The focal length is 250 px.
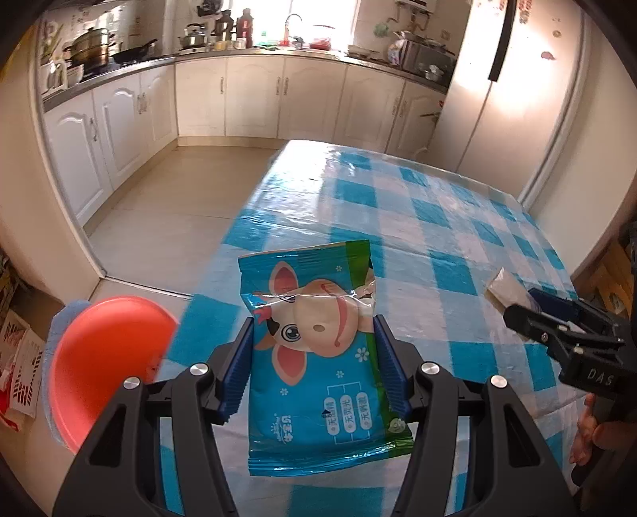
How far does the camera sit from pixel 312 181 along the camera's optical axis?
1.023ft

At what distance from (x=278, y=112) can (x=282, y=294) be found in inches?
67.85

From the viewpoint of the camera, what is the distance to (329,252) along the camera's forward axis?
0.14m

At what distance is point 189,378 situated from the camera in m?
0.07

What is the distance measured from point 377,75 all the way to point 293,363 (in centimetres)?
174.4

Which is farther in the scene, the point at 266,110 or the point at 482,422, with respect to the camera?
the point at 266,110

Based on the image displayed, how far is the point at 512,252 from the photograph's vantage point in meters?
0.29

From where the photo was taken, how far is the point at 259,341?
0.354ft

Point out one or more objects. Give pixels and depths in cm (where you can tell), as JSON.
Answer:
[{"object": "cartoon cow", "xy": [319, 350], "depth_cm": 10.7}, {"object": "fridge", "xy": [518, 92]}, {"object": "orange-red bin", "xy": [104, 358]}, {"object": "blue-and-white checked cloth", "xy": [418, 223], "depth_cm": 28.7}]

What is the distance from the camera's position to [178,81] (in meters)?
1.22

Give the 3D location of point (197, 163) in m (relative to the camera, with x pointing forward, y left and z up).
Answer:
(1.458, 0.821, 0.671)

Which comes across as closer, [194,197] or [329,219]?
[329,219]

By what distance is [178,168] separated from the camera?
1.38 meters

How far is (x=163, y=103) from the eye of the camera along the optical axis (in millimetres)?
1206

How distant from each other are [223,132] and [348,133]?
929 millimetres

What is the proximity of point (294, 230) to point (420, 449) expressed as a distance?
215 millimetres

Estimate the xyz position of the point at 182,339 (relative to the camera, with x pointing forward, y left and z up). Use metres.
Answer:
(0.143, 0.091, -0.055)

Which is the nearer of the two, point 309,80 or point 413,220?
point 413,220
